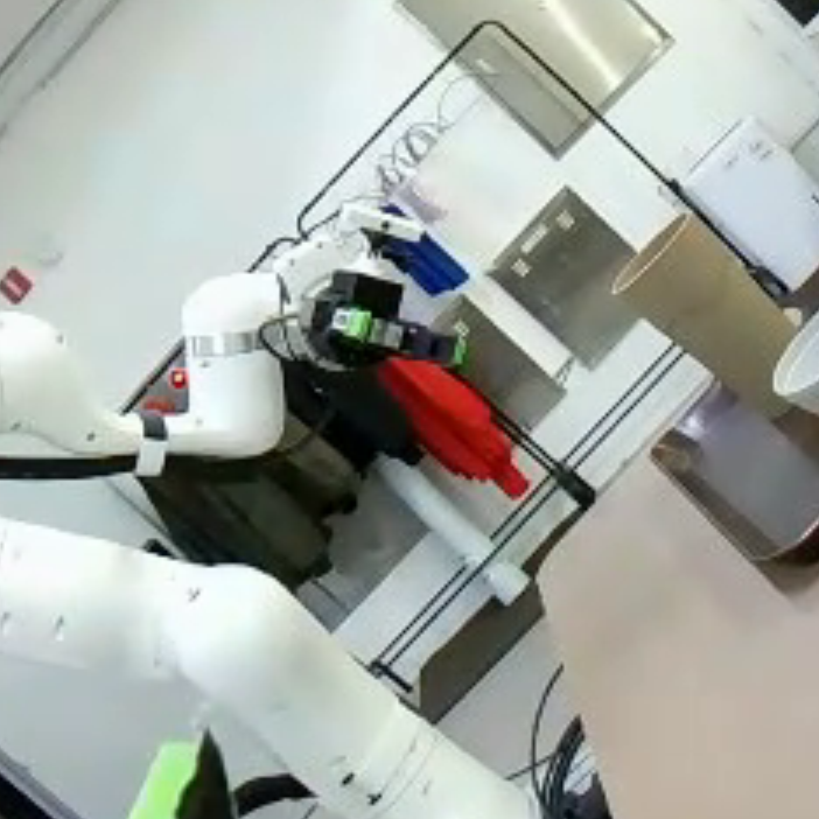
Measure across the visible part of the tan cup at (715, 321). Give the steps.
Actual size ≈ 7.0 cm
Edge pixels: (690, 352), (751, 280)
Size in the image = sqrt((751 - 690)^2 + (352 - 280)^2) = 94 px
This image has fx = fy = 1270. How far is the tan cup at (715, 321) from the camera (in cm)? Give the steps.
Depth = focal length * actual size / size in the image = 1270 * 7.0 / 94 = 94.6 cm
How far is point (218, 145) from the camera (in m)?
4.360
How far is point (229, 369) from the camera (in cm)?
114.3
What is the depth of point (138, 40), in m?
4.270
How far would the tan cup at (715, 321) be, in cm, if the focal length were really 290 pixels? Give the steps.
Depth = focal length * actual size / size in the image = 290 * 7.0 / 94 = 21.6 cm
